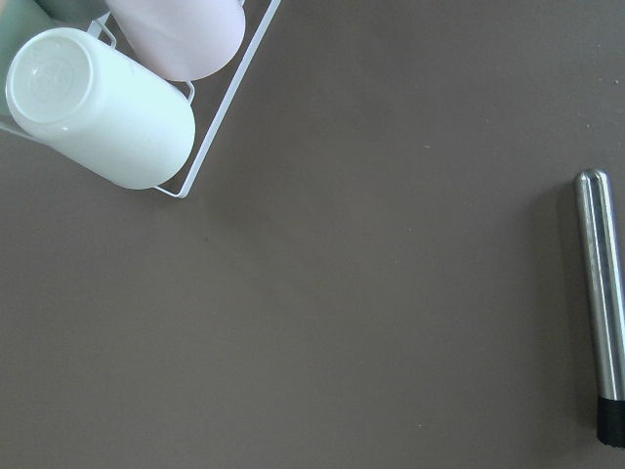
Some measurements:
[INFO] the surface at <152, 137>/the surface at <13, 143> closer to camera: The surface at <152, 137>.
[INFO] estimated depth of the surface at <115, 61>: 9.0 in.
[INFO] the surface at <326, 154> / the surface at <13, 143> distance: 10.6 in.
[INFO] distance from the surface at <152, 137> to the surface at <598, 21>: 13.8 in.
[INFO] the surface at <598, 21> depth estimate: 14.1 in.
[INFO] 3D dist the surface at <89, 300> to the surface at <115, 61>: 8.9 in.
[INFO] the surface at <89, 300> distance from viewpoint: 15.0 in.
